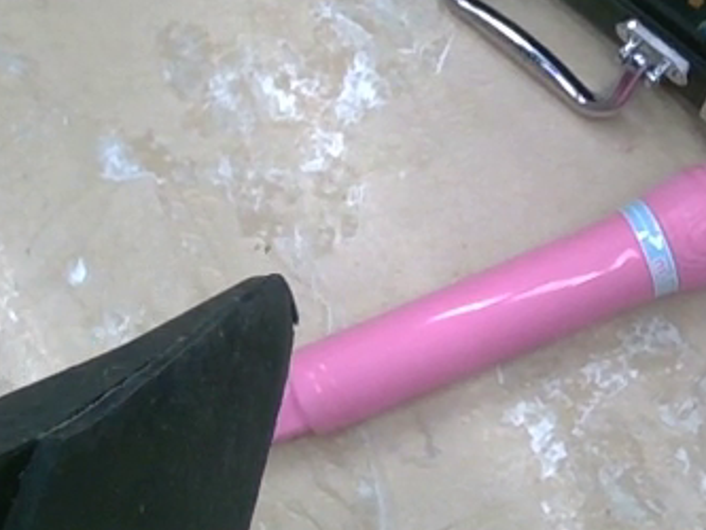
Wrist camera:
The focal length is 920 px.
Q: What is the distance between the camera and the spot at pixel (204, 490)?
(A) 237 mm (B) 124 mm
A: B
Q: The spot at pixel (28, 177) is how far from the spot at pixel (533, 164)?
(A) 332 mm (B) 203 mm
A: B
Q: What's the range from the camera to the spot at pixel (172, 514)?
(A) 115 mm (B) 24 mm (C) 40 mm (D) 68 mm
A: A
